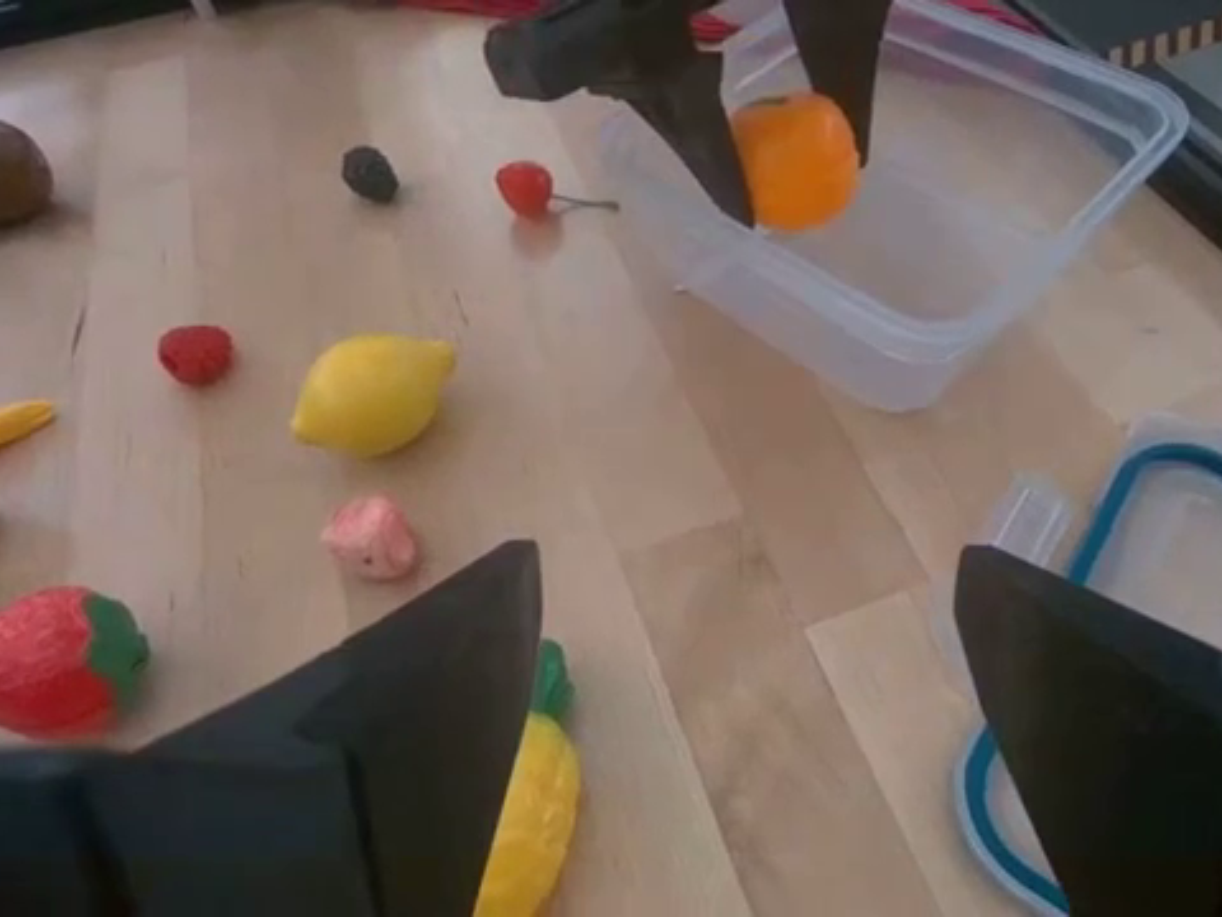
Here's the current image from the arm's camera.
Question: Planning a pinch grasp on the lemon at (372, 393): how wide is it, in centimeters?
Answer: 4.6 centimeters

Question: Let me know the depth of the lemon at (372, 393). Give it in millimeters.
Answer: 293 millimeters

